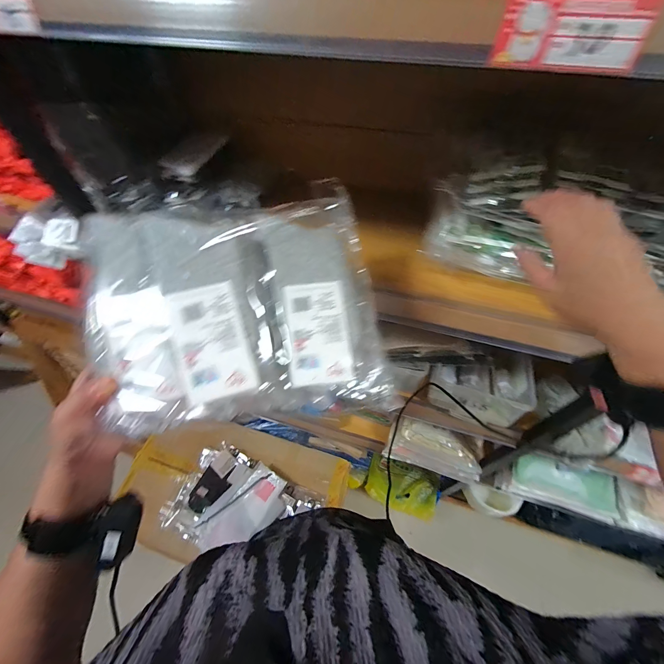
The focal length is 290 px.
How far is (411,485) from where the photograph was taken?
1.18 m

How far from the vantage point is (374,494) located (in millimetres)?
1170

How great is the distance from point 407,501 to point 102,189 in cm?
134.0

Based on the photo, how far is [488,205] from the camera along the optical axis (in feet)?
1.20

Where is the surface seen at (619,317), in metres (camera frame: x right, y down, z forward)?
(0.230, -0.012, 0.231)

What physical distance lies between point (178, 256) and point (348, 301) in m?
0.18

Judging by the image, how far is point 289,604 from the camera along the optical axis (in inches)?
8.34

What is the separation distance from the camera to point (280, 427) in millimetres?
1262

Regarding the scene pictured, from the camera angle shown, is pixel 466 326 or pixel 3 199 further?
pixel 3 199

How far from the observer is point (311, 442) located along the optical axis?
4.124ft

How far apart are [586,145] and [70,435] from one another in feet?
2.01

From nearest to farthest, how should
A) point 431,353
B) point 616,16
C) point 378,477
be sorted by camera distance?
1. point 616,16
2. point 431,353
3. point 378,477

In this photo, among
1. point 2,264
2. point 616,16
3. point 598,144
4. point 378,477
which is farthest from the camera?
point 378,477

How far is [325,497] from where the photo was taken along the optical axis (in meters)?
0.95

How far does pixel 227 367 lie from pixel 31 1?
402 mm

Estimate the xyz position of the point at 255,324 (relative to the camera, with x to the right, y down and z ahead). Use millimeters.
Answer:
(-77, -7, 289)

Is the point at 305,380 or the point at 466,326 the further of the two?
the point at 466,326

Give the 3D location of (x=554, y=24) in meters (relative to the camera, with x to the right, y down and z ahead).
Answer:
(0.149, -0.206, 0.194)

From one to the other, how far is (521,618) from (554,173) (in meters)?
0.43

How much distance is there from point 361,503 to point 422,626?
1122mm

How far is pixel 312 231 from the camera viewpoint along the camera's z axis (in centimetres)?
34.9

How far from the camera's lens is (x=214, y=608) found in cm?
21.2
